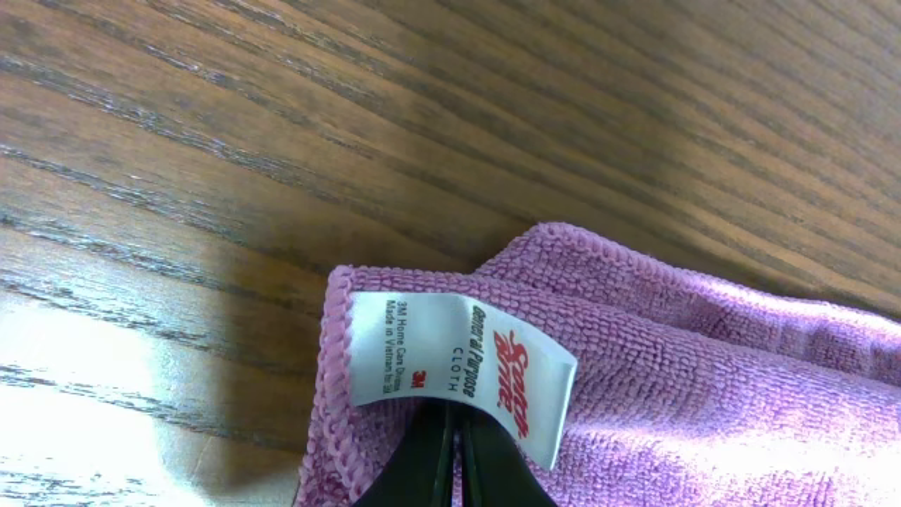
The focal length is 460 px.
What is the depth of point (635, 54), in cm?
10.1
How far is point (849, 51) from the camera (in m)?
0.122
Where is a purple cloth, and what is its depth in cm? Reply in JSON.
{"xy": [736, 400], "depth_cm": 10.3}
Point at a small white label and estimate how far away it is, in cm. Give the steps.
Pixel: (439, 347)
Edge pixels: (349, 330), (567, 402)
Size in the image = √((567 − 349)² + (402 − 330)²) = 230 px
Real size ≈ 3.8 cm
Distance from the camera = focal length × real size ÷ size in the image = 460 × 3.8 ÷ 230 = 7.6 cm
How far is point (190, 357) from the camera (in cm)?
8.2
